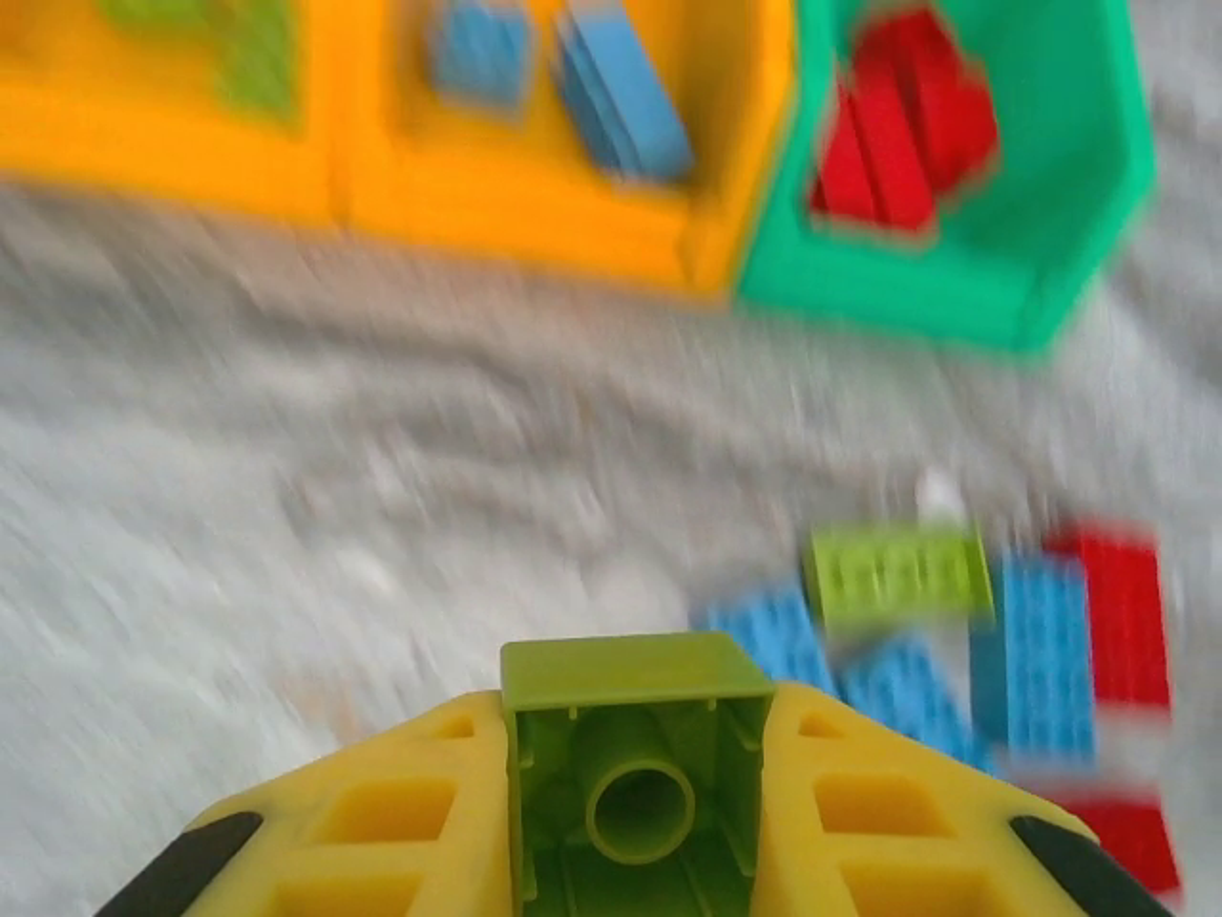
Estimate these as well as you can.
[request] Judging from the image, how far is the lime green lego @ (x=634, y=730) from the blue brick @ (x=1033, y=696) (centimeters)? Round it. Leave out the unit.
[reply] 21
